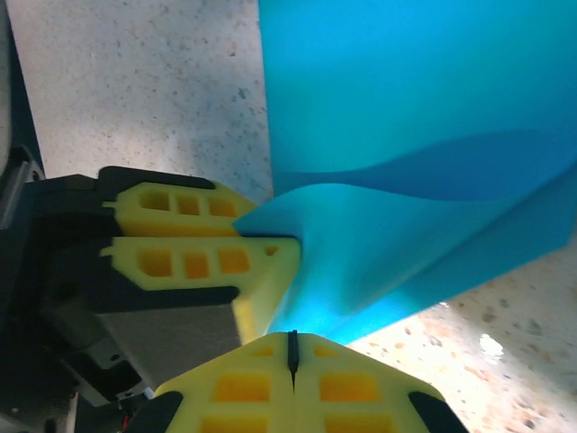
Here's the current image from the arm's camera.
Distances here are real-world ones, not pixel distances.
Between pixel (127, 242) and pixel (270, 314), the distance is 0.05 m.
Checking pixel (494, 154) against pixel (342, 63), the one with less depth is pixel (494, 154).
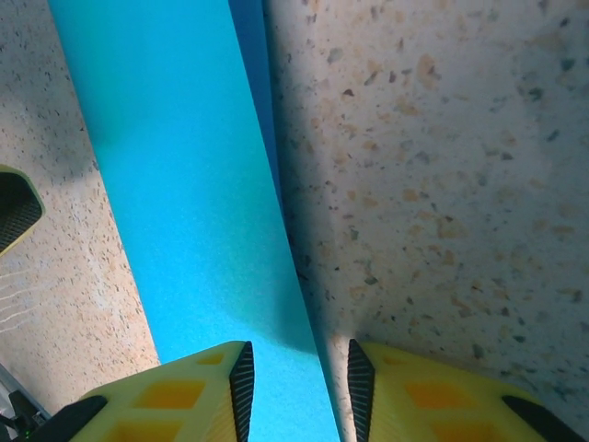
Between pixel (331, 314) and pixel (50, 122), the distance is 0.16 m.
Checking pixel (400, 89) against pixel (331, 314), the one with less depth is pixel (400, 89).
